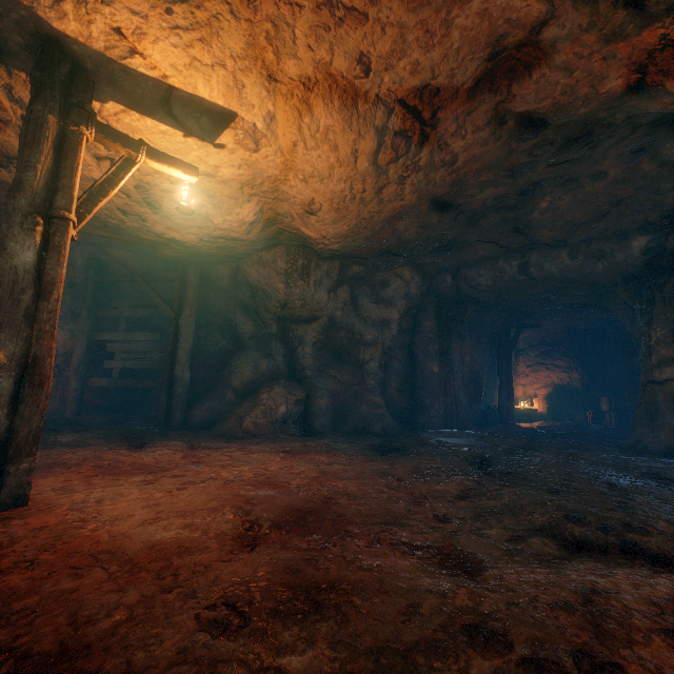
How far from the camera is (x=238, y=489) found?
3672 mm

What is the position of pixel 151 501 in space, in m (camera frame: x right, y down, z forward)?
(-1.82, 1.61, 3.30)

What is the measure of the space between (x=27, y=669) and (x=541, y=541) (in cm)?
331

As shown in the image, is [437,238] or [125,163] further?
[437,238]

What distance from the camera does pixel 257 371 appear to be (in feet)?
32.9

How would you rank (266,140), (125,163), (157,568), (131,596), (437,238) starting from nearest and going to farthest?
(131,596) → (157,568) → (125,163) → (266,140) → (437,238)

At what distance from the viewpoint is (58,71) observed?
3629mm

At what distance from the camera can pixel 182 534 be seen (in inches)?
102

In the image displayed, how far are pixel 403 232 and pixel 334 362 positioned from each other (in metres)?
5.02

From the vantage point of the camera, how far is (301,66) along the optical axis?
4.40 metres

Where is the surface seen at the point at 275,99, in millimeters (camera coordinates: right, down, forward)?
(-888, -3424, 4859)

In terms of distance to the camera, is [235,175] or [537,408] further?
[537,408]

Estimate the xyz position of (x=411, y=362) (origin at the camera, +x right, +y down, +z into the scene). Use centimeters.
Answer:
(269, 93, 1221)

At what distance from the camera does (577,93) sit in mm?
3885

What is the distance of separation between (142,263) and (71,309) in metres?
2.82

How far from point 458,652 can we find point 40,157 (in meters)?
5.18

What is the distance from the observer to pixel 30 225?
3.34 metres

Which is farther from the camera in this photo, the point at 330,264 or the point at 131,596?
the point at 330,264

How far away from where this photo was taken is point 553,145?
16.5ft

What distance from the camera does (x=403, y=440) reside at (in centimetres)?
804

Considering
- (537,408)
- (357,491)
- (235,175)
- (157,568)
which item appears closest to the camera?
(157,568)

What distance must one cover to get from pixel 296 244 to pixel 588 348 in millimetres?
15593

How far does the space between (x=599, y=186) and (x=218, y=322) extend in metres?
10.2
